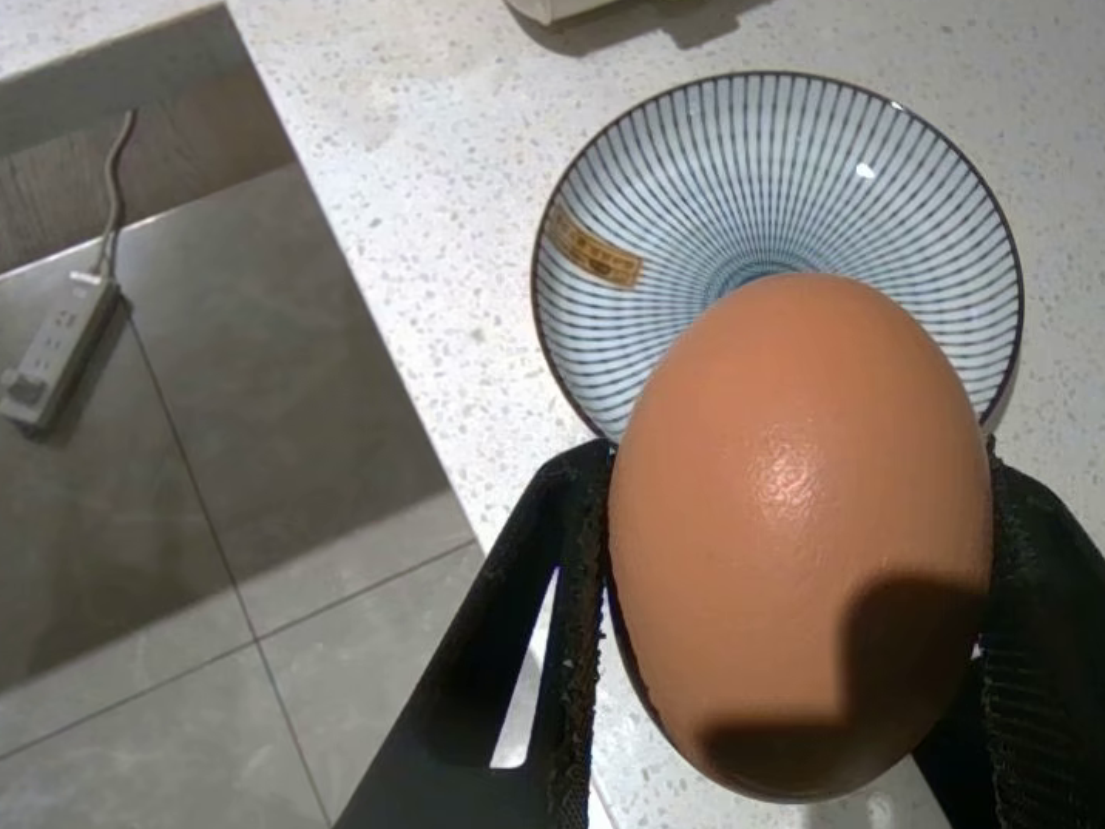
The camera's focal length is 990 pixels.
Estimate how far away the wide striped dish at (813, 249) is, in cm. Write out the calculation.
Actual size ≈ 18.2 cm
Endpoints: (534, 264), (1012, 240)
Size in the image = √((1012 − 534)² + (264 − 240)²) = 479 px
Distance from the camera = focal length × actual size / size in the image = 990 × 18.2 / 479 = 37.6 cm
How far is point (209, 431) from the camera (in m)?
1.280
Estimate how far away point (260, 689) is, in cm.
119.2
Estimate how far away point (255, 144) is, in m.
1.414
